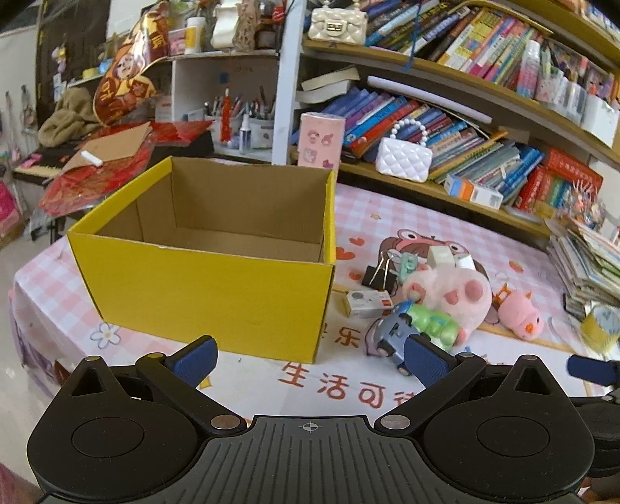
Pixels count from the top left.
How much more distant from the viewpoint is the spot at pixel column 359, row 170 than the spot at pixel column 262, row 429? about 588 mm
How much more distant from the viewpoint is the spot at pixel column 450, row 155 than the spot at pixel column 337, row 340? about 318 mm
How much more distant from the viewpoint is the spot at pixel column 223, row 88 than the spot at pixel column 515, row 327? about 570 mm
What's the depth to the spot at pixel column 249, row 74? about 833 mm
